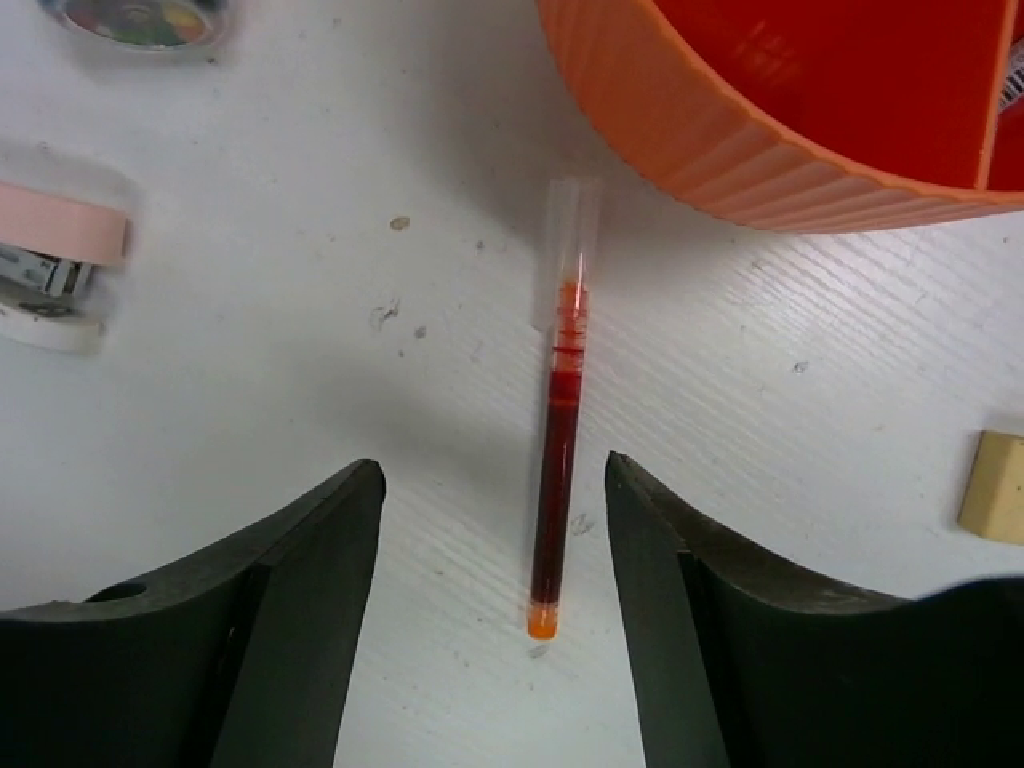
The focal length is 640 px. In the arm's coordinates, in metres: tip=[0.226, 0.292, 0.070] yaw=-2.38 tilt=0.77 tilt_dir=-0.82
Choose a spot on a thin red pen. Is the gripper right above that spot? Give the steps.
Thin red pen: pixel (560, 466)
Spot straight below the gripper: (497, 438)
Offset right in the picture ≈ 0.019 m
Offset up in the picture ≈ -0.008 m
Picture right, in the arm's axes = (cos(yaw), sin(yaw)) = (cos(-2.38), sin(-2.38)) = (-0.724, -0.690)
Picture up, in the arm's axes = (-sin(yaw), cos(yaw)) = (0.690, -0.724)
Move = offset right * picture right + offset up * picture up = 0.019 * (-0.724, -0.690) + (-0.008) * (0.690, -0.724) = (-0.019, -0.007) m
Goal = tip + move = (0.226, 0.292) + (-0.019, -0.007) = (0.207, 0.285) m
Length of the move = sqrt((-0.019)^2 + (-0.007)^2) = 0.02025 m
Lined up (within 0.02 m)? 0.02025 >= 0.02, so no
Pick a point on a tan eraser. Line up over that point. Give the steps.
Tan eraser: pixel (994, 485)
Spot straight below the gripper: (497, 438)
Offset right in the picture ≈ 0.152 m
Offset up in the picture ≈ -0.018 m
Picture right, in the arm's axes = (cos(yaw), sin(yaw)) = (cos(-2.38), sin(-2.38)) = (-0.724, -0.690)
Picture up, in the arm's axes = (-sin(yaw), cos(yaw)) = (0.690, -0.724)
Move = offset right * picture right + offset up * picture up = 0.152 * (-0.724, -0.690) + (-0.018) * (0.690, -0.724) = (-0.122, -0.092) m
Goal = tip + move = (0.226, 0.292) + (-0.122, -0.092) = (0.104, 0.200) m
Length of the move = sqrt((-0.122)^2 + (-0.092)^2) = 0.153 m
Already lined up (within 0.02 m)? 0.153 >= 0.02, so no
